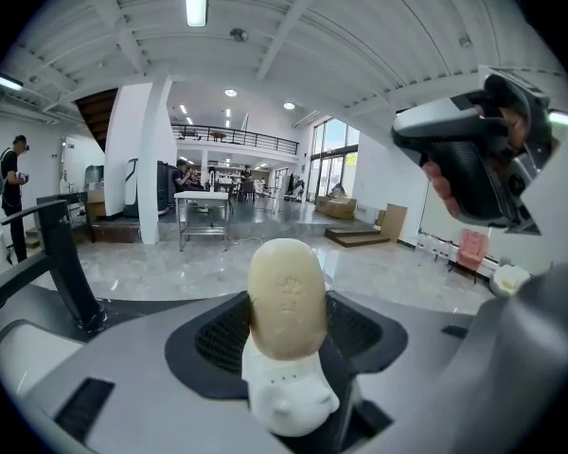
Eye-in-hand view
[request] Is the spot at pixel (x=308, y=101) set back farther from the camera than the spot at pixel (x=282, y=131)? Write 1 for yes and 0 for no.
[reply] 0
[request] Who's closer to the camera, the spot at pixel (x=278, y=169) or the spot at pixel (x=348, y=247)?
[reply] The spot at pixel (x=348, y=247).
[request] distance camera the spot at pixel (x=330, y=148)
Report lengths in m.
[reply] 5.59 metres.
